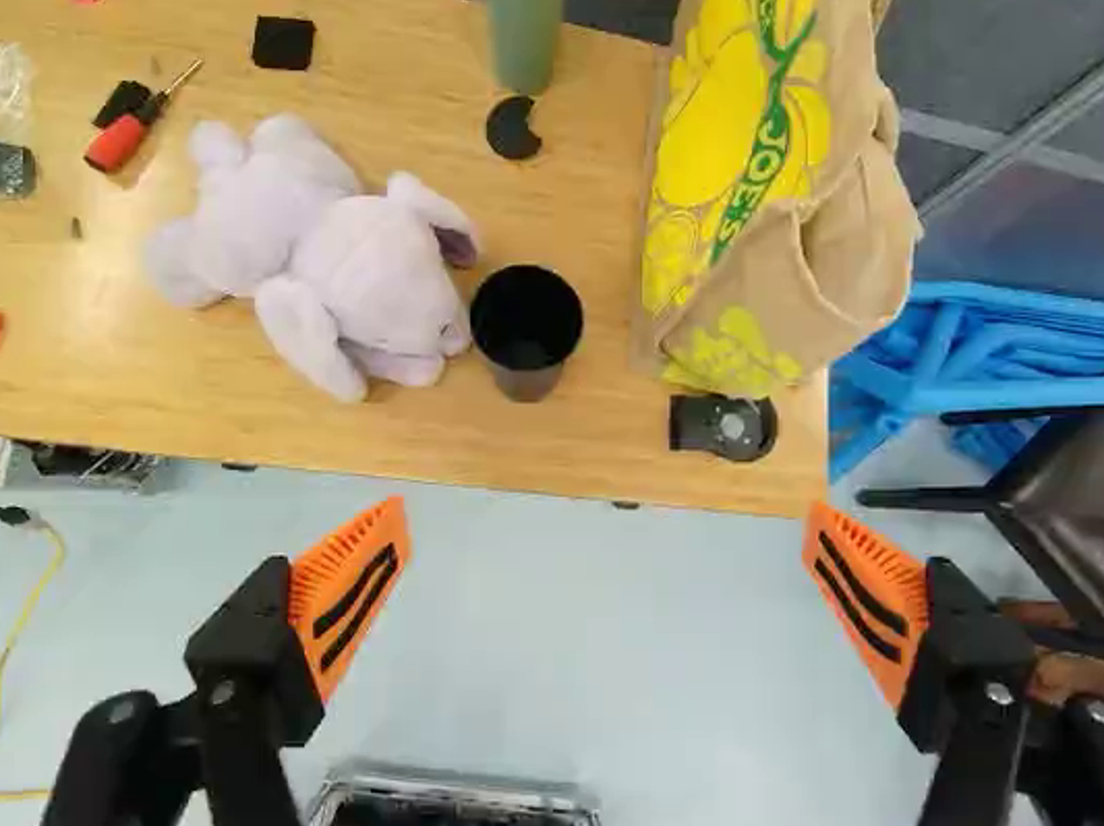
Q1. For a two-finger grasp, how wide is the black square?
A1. 0.067 metres.

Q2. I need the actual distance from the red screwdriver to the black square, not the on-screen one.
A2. 0.199 metres.

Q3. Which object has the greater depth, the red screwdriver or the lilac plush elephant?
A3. The red screwdriver.

